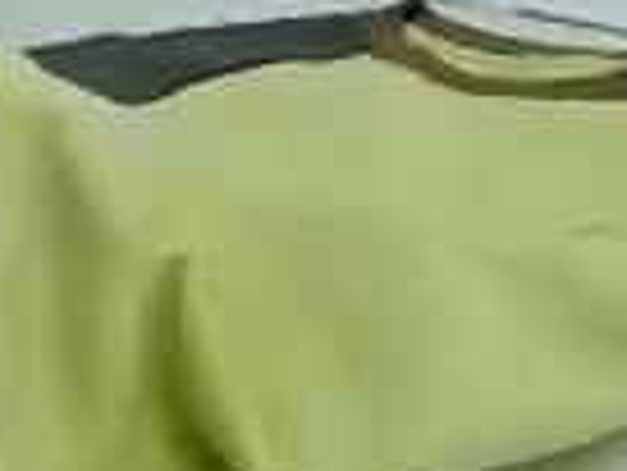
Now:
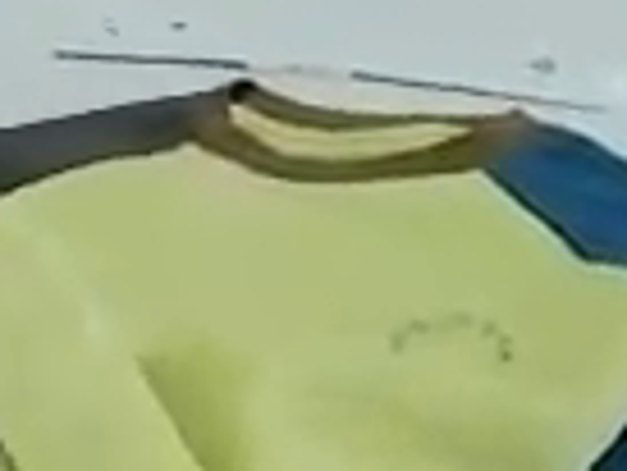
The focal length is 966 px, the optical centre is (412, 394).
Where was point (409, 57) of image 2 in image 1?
out of view
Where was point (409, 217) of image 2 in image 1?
[578, 134]
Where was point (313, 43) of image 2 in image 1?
out of view
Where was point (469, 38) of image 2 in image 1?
out of view
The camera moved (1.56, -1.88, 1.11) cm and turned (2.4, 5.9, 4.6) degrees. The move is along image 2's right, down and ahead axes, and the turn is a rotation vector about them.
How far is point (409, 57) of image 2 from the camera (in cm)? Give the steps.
Same point in image 1: out of view, so can't triangulate
Estimated depth: about 43.9 cm
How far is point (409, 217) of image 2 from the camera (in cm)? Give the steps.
Same point in image 1: (578, 134)
Lens distortion: too large to triangulate
Estimated depth: about 32.2 cm
